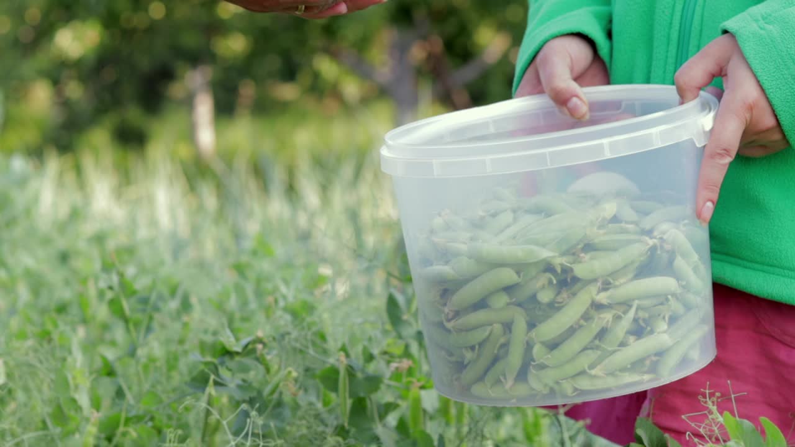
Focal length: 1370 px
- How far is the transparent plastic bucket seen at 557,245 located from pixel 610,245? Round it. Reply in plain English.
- The real-world distance between the transparent plastic bucket seen at 557,245 and pixel 610,245 is approximately 4cm.
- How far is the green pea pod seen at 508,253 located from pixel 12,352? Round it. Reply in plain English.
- The real-world distance between the green pea pod seen at 508,253 and pixel 12,352 is approximately 71cm.
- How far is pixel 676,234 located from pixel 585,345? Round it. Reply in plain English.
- The real-world distance between pixel 676,234 and pixel 585,345 is approximately 12cm.
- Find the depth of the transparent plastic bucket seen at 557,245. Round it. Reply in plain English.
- The photo places the transparent plastic bucket seen at 557,245 at a depth of 107cm.
